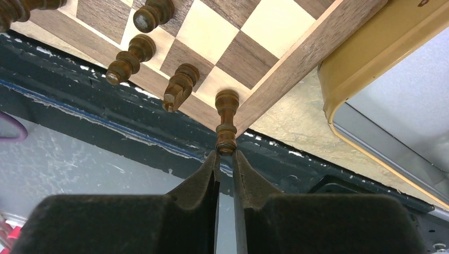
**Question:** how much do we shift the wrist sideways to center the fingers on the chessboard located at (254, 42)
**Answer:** right 1.8 cm

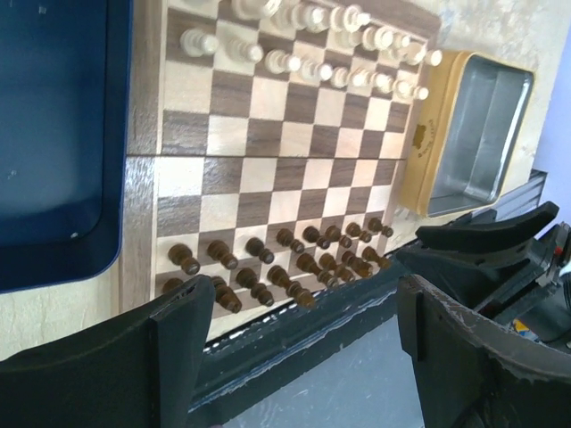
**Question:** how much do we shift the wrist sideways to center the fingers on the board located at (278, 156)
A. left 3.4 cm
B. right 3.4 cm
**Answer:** A.

